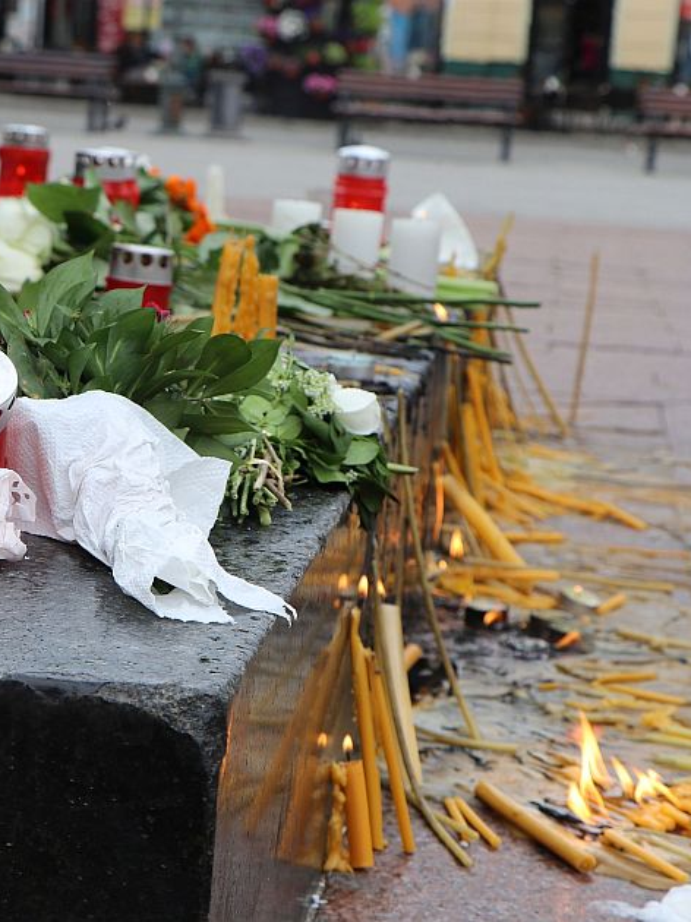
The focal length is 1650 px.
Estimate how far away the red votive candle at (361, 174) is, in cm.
409.8
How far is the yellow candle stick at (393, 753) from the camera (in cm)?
241.8
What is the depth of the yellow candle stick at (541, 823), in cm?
241.8
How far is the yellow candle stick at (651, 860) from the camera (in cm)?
237.5
